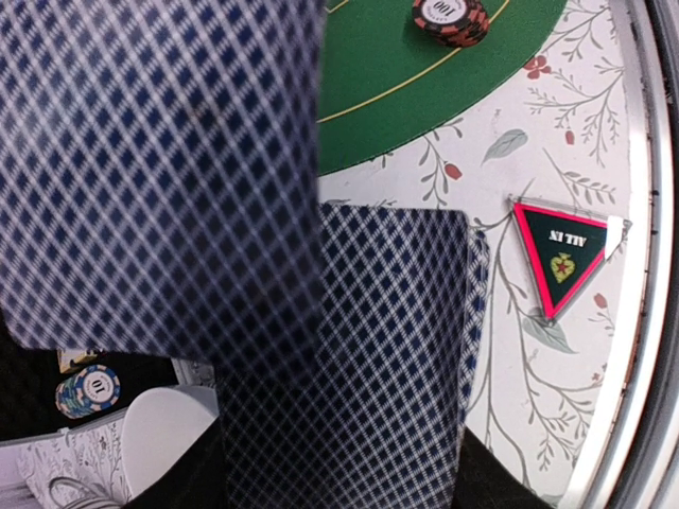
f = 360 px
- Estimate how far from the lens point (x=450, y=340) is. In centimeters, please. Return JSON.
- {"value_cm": 6.4}
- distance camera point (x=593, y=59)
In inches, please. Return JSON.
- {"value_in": 6.2}
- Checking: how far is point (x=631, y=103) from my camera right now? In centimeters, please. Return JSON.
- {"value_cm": 14.6}
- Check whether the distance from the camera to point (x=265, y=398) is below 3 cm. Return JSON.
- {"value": false}
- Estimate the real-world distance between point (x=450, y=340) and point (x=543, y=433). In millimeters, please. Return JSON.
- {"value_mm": 141}
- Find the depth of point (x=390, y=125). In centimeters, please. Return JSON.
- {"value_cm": 20.1}
